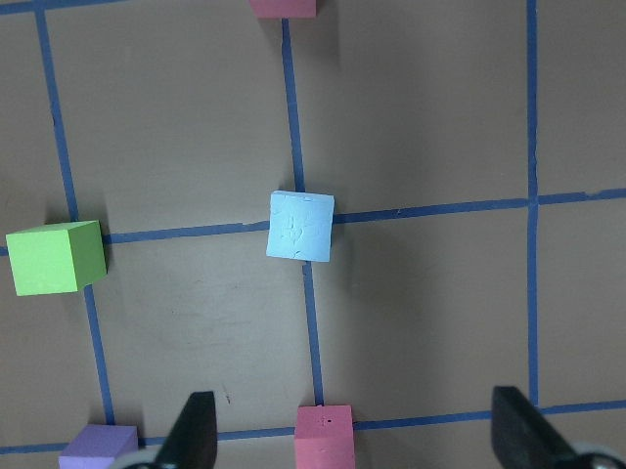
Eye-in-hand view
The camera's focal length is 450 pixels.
1. Tell me the horizontal and vertical moves to align the end effector with the block near column 57, row 258. Give it in cm. Answer in JSON. Use signs: + is right and up.
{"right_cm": -25.4, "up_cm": 0.7}
2. How deep is the block near column 57, row 258 relative to the fingertips, in the gripper's pointing direction? Give it in cm. Answer in JSON.
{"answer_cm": 26.1}
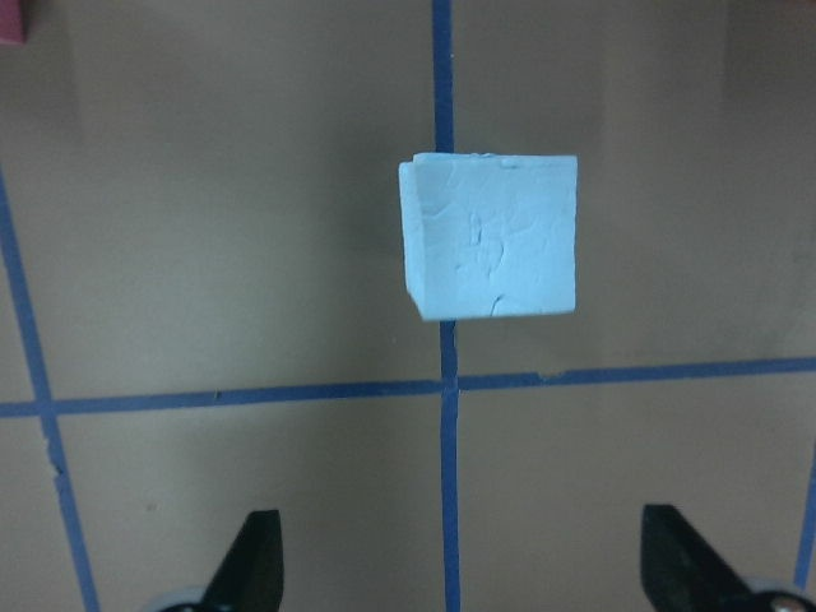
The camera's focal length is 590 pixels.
3. Tell me the horizontal and vertical moves to align the end effector with the block near column 488, row 219. Give it in cm. Answer in JSON. Count right and up as positive.
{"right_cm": 1.5, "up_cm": 8.3}
4. How deep is the block near column 488, row 219 relative to the fingertips, in the gripper's pointing direction? Give it in cm. Answer in JSON.
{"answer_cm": 6.4}
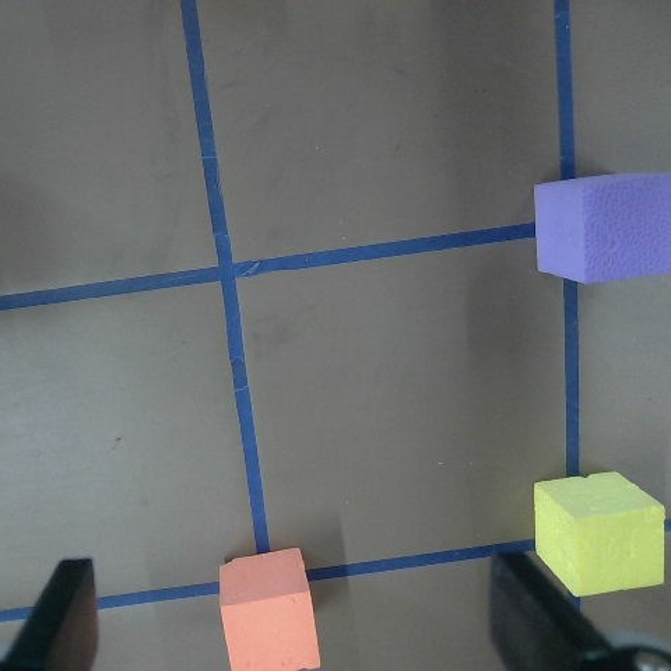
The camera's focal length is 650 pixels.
5. How deep is the block near column 599, row 524 relative to the fingertips, in the gripper's pointing direction? Give it in cm. Answer in JSON.
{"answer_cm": 25.7}
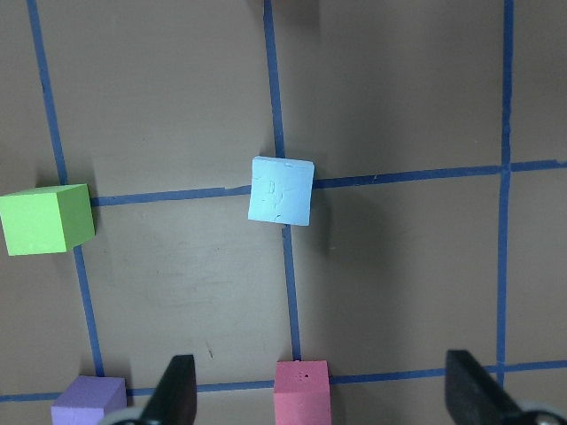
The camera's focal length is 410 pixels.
6. How deep is the block near column 46, row 220 relative to the fingertips, in the gripper's pointing direction? Give it in cm. Answer in JSON.
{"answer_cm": 23.7}
